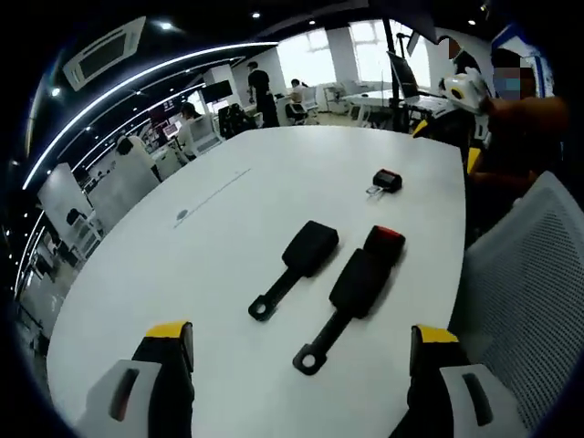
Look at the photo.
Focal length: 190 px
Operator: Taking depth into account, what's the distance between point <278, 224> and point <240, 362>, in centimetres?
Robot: The distance is about 23.1 centimetres.
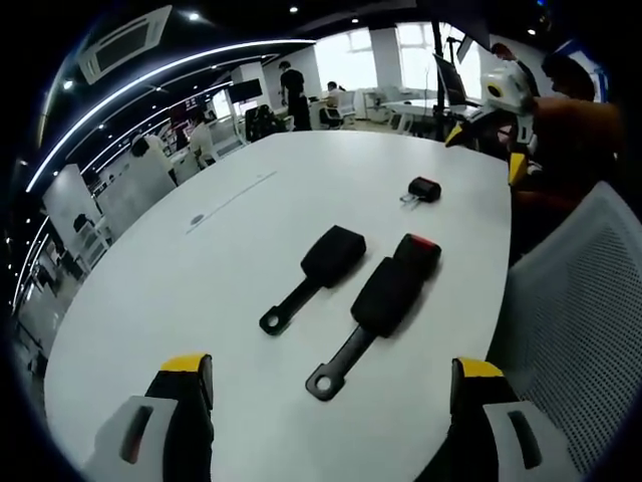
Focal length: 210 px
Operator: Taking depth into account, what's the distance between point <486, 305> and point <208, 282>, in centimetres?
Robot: The distance is about 38.0 centimetres.
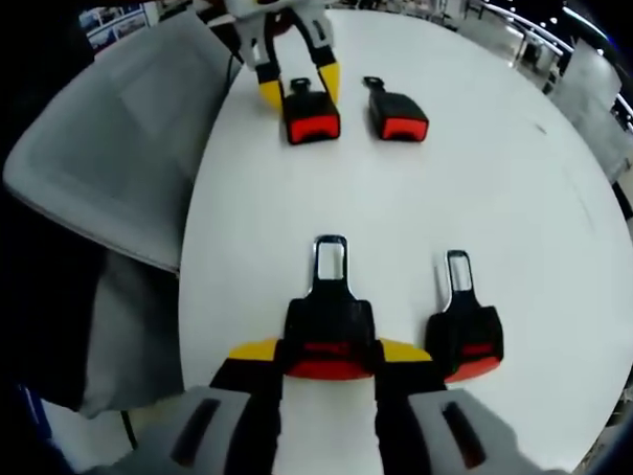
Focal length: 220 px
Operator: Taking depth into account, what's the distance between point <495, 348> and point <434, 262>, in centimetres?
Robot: The distance is about 7.7 centimetres.
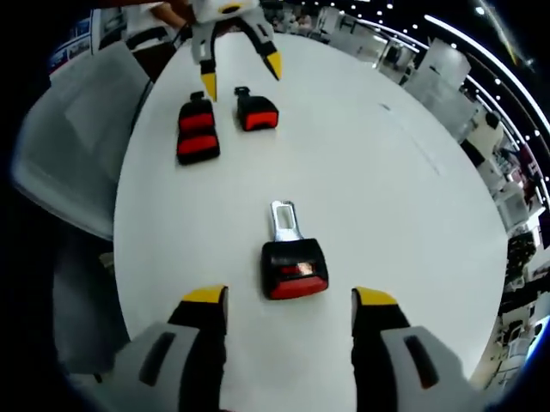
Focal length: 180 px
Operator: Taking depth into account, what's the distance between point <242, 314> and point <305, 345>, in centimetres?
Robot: The distance is about 6.1 centimetres.
